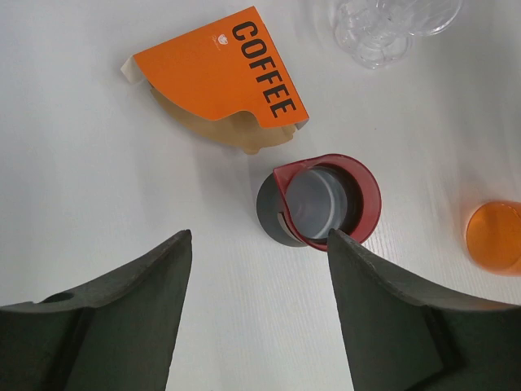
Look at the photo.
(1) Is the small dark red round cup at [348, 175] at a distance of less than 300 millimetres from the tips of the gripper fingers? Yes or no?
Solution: Yes
